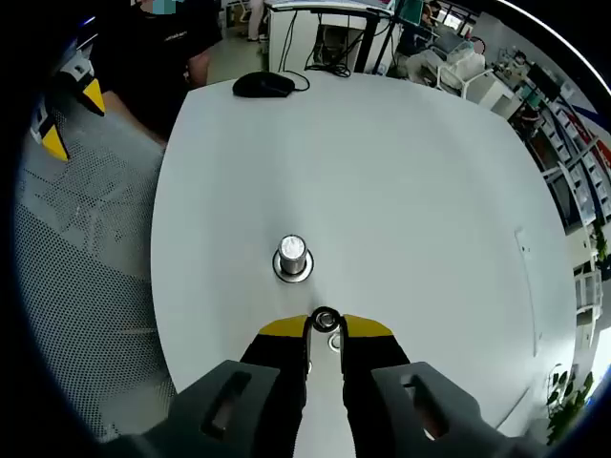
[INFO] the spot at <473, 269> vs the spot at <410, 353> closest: the spot at <410, 353>
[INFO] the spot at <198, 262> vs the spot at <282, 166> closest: the spot at <198, 262>
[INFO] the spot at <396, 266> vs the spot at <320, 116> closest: the spot at <396, 266>
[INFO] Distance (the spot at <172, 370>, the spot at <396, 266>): 277 mm
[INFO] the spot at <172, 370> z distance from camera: 133 mm
